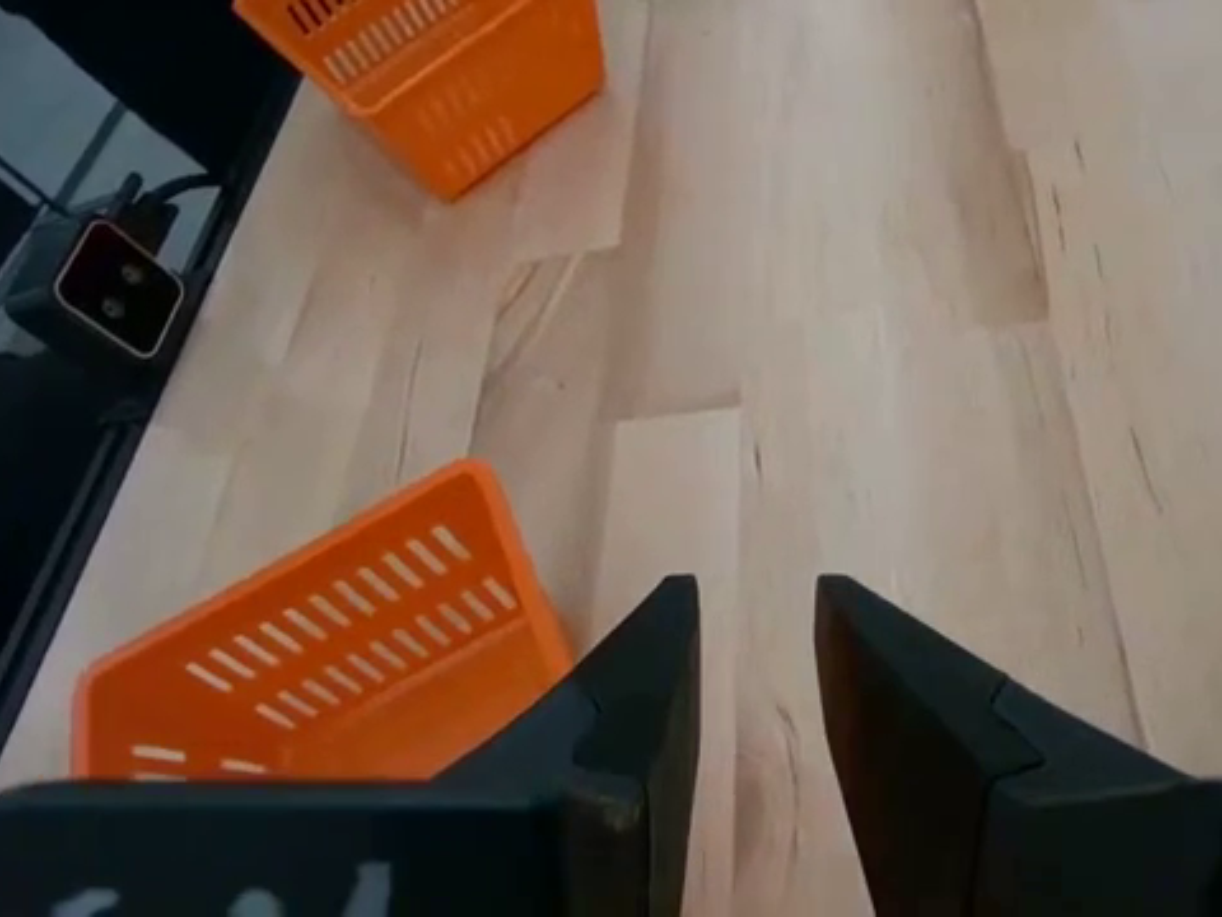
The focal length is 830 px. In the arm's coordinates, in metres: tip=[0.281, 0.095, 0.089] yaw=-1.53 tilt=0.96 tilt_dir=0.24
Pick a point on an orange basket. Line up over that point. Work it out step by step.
Orange basket: at (459, 75)
Spot straight below the gripper: (855, 778)
Gap right in the image ≈ -0.115 m
Gap up in the image ≈ 0.245 m
Image right, in the arm's axes = (cos(yaw), sin(yaw)) = (cos(-1.53), sin(-1.53)) = (0.041, -0.999)
Image up, in the arm's axes = (-sin(yaw), cos(yaw)) = (0.999, 0.041)
Move = gap right · image right + gap up · image up = -0.115 · (0.041, -0.999) + 0.245 · (0.999, 0.041) = (0.240, 0.125) m
Goal = tip + move = (0.281, 0.095) + (0.240, 0.125) = (0.521, 0.220) m
Length of the move = √(0.240² + 0.125²) = 0.271 m
Lined up before the move (within 0.02 m)? 0.271 ≥ 0.02, so no
